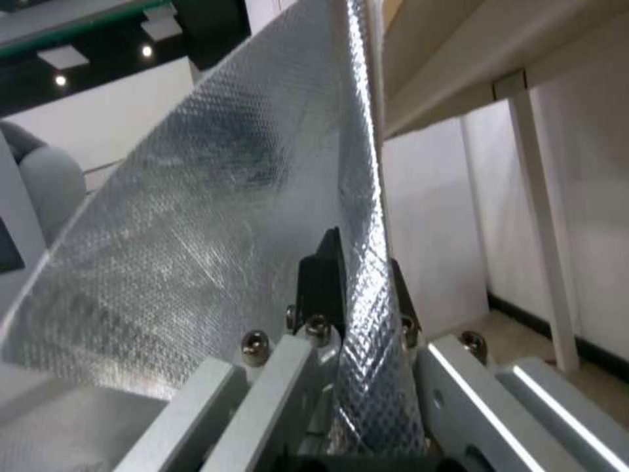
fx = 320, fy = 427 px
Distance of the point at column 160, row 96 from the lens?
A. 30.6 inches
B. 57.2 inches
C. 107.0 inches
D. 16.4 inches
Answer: C
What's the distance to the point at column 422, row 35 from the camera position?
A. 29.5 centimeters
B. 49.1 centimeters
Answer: A
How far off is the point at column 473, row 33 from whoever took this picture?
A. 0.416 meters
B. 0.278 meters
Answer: B
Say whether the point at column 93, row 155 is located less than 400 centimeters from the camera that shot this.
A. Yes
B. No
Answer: A
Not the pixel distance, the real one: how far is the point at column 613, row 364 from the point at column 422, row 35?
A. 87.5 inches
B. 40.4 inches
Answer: B
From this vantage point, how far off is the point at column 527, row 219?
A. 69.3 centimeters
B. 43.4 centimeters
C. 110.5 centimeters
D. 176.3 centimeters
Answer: C
